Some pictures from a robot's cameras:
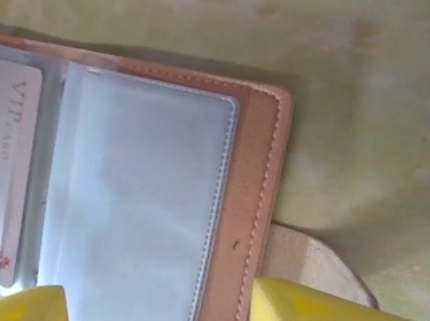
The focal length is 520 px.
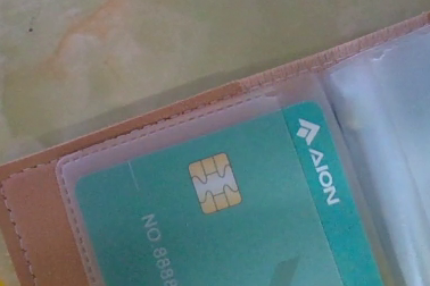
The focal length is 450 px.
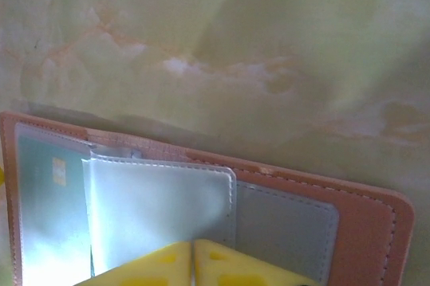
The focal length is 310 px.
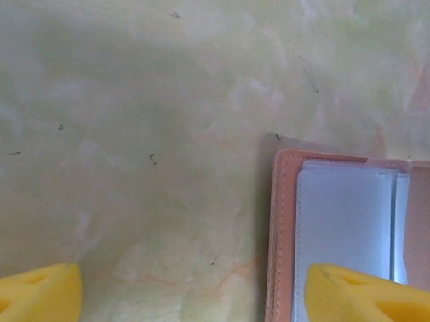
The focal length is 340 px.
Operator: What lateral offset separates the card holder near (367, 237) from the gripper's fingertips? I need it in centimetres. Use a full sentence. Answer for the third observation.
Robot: Measured sideways from the fingers, the position of the card holder near (367, 237) is 4.3 centimetres right.
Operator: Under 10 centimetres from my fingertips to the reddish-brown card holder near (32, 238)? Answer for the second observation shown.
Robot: Yes
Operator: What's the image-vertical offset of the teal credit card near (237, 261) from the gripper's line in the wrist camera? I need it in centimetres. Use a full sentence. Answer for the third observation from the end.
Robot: To bring the jaws onto the teal credit card near (237, 261) vertically in the wrist view, the gripper should travel 0.5 centimetres up.
